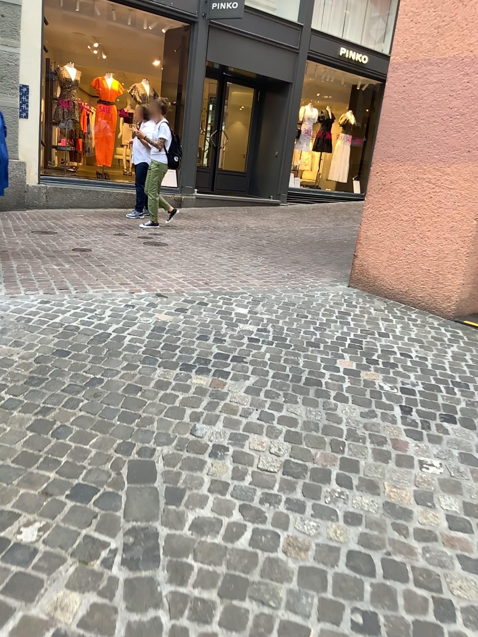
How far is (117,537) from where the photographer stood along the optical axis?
175 cm

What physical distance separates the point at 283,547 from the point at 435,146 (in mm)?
3311

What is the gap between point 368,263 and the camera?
453 cm

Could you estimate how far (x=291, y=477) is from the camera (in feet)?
6.97

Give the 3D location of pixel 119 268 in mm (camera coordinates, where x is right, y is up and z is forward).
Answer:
(-1031, 372, 4609)

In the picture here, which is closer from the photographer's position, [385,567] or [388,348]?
[385,567]

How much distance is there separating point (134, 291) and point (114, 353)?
45.4 inches

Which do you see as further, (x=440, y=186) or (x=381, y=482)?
(x=440, y=186)

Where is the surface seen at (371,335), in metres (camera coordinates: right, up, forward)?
(0.90, -0.17, 3.58)

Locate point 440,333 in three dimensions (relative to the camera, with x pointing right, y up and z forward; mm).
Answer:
(1422, -154, 3721)

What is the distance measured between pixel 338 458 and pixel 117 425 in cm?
97

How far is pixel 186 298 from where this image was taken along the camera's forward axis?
13.1 feet

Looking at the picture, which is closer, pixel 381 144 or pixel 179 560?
pixel 179 560

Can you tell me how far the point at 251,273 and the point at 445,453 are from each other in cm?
272

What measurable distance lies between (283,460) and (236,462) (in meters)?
0.20

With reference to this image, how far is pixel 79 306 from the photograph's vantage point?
11.7 feet

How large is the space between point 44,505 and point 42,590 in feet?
1.15

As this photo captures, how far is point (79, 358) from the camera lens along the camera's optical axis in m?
2.86

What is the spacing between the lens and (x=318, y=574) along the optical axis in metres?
1.68

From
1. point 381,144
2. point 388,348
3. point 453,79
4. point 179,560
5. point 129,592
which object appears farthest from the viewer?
point 381,144

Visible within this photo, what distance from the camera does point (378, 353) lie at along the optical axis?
3.32 m

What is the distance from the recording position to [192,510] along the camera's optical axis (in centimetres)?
190

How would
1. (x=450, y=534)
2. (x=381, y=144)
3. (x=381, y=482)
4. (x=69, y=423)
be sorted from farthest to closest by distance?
(x=381, y=144) → (x=69, y=423) → (x=381, y=482) → (x=450, y=534)
